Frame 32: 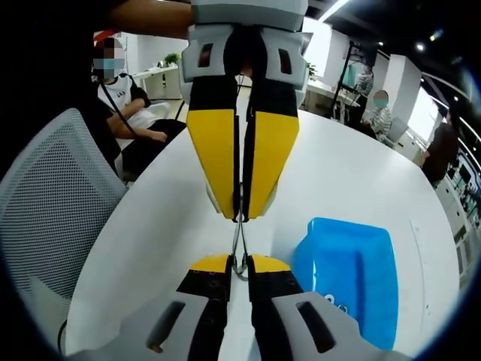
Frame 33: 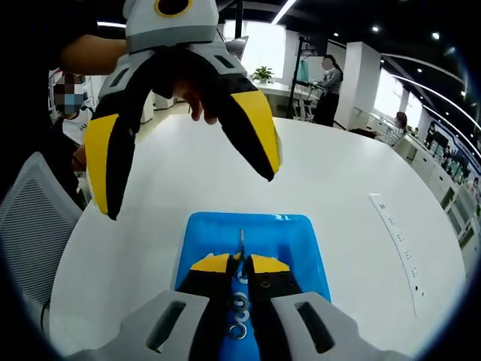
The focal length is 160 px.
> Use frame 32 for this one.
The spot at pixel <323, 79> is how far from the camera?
Estimated at 118.8 in.
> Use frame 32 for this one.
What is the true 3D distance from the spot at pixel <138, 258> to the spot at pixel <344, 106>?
My estimate is 92.4 in.
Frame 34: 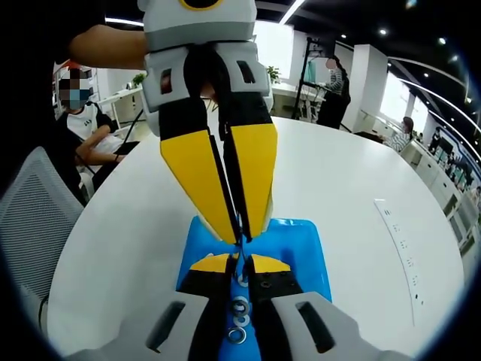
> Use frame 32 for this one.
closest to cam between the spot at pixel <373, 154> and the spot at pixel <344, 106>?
Looks like the spot at pixel <373, 154>.
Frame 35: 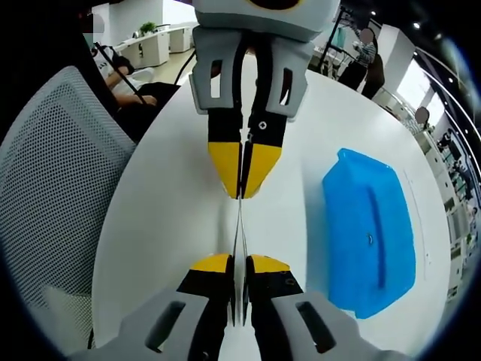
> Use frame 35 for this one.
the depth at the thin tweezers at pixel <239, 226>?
5.6 in, roughly.
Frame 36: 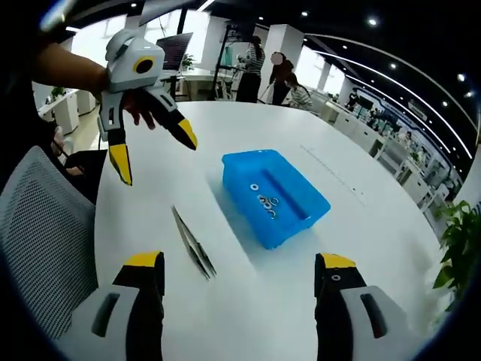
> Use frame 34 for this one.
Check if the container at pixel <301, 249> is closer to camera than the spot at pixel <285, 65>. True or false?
True.
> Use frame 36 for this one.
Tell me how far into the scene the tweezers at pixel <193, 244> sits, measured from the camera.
That's 7.7 in.
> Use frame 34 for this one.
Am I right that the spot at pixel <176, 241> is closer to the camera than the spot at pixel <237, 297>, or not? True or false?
False.
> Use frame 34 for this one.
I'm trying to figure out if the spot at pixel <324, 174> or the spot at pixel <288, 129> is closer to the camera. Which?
The spot at pixel <324, 174>, it seems.
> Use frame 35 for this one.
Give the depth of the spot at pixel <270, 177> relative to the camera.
Around 6.9 in.
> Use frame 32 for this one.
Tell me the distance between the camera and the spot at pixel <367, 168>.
Around 12.5 in.
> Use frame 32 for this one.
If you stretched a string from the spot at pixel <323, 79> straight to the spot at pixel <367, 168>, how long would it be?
Best guess: 163.9 in.
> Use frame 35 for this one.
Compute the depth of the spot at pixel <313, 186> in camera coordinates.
Approximately 7.0 in.
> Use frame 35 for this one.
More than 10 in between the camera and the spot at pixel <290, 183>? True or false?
False.
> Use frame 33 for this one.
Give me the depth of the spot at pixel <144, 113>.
Estimated at 100.8 in.
